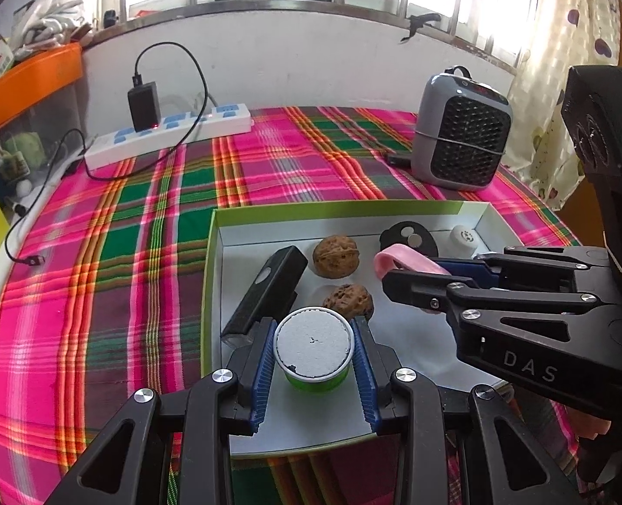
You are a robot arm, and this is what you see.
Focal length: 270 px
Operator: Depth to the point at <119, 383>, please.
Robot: 11.5cm.
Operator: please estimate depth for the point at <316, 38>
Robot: 38.6cm.
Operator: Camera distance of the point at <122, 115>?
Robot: 38.3cm.
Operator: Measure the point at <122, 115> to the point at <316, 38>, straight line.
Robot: 40.9cm.
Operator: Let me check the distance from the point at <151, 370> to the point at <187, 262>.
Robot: 8.2cm.
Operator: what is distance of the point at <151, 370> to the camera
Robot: 12.5cm.
